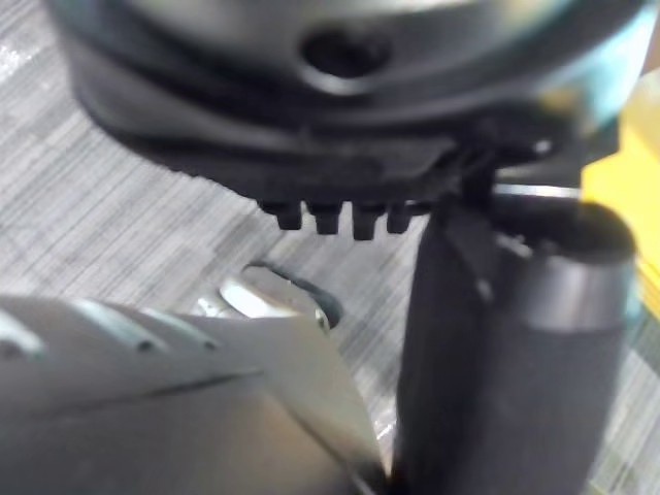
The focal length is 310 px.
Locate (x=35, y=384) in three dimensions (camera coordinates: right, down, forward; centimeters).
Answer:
(-5.1, 2.0, 5.1)

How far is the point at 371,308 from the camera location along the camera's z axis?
60.2cm

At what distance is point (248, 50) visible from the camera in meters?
0.042

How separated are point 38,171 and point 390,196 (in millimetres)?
703

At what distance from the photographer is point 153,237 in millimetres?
542

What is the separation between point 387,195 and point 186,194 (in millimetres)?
571

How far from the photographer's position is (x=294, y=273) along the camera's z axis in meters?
0.577

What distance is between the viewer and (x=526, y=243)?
4.3cm

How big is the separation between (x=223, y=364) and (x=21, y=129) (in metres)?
0.707

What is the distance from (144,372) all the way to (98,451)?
0.072 feet

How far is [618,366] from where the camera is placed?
0.043 meters

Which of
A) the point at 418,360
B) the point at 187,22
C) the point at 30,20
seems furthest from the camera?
the point at 30,20

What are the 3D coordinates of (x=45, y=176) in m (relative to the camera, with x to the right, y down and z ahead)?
(-0.503, -0.146, 0.515)

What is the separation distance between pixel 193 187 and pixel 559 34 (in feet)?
1.957

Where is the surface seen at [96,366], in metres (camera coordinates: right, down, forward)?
(-0.049, 0.021, 0.061)

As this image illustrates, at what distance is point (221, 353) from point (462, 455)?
68 mm

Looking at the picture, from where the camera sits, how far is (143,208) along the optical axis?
53.8 cm

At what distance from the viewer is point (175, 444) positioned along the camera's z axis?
2.26 inches

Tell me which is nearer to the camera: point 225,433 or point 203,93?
point 203,93

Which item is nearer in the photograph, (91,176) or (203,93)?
(203,93)

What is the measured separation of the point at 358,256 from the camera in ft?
1.948

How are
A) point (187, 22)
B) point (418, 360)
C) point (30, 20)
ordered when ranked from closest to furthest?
point (187, 22) → point (418, 360) → point (30, 20)

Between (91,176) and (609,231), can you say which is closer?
(609,231)
